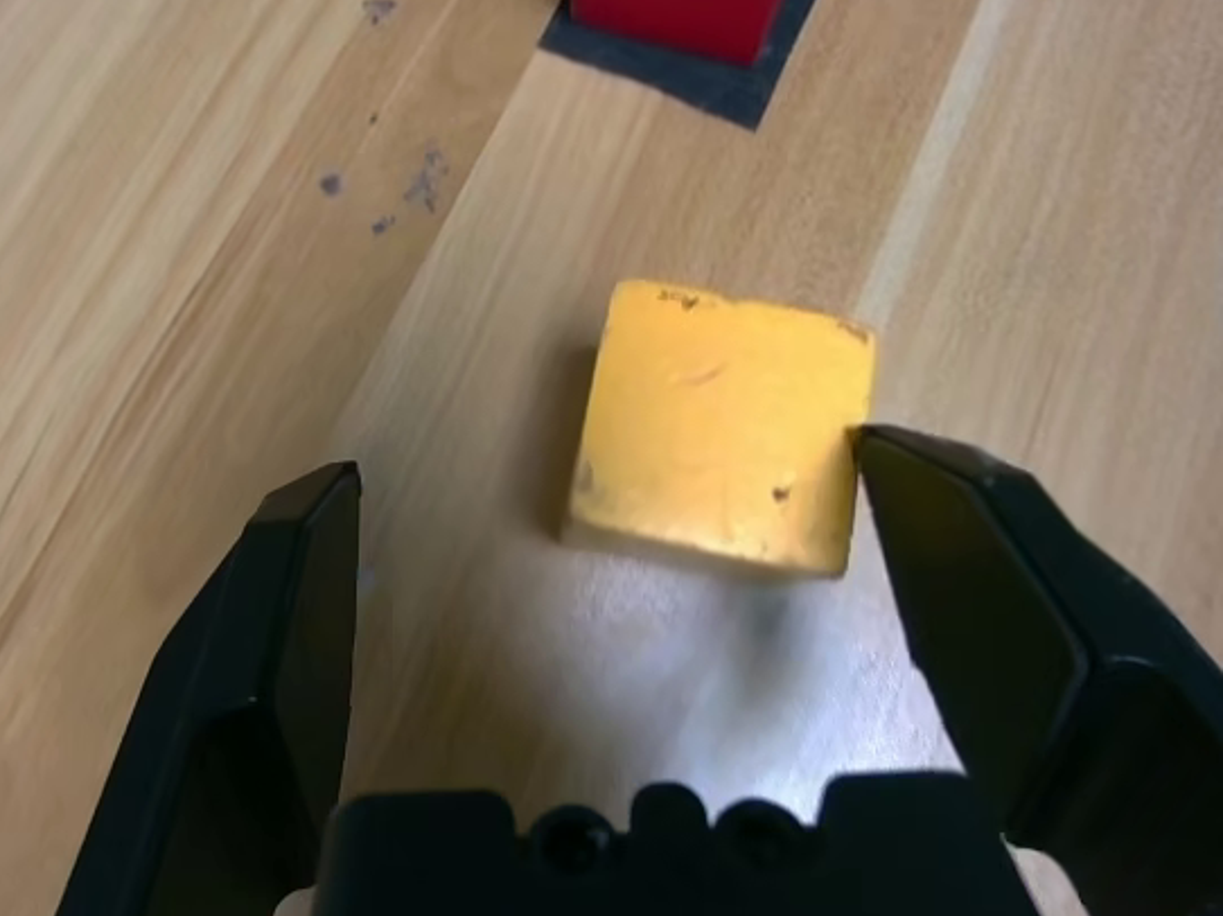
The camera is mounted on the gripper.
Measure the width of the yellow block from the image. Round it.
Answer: 4 cm
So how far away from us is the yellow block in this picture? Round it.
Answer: 13 cm
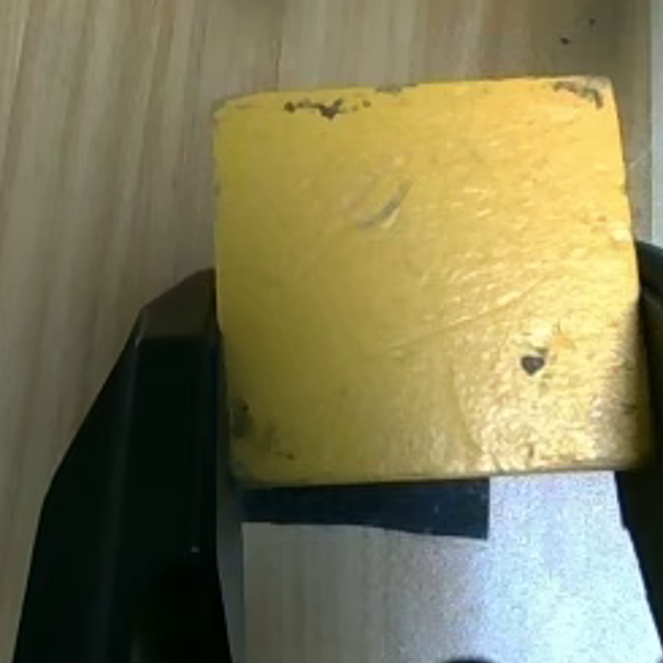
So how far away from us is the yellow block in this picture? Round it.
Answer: 11 cm
